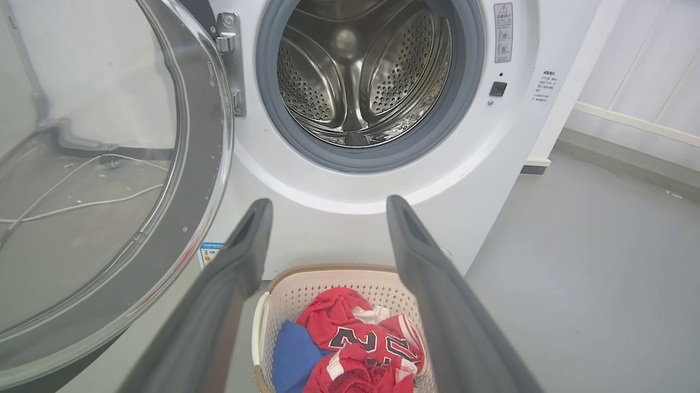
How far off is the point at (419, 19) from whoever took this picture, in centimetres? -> Approx. 66.4 centimetres
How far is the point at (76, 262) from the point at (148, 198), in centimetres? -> Approx. 8.3 centimetres
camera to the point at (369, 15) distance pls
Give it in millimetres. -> Approx. 683 millimetres
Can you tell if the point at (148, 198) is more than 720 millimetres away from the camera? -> No
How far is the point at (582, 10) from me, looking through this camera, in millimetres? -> Approx. 378 millimetres
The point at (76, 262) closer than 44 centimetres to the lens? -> Yes
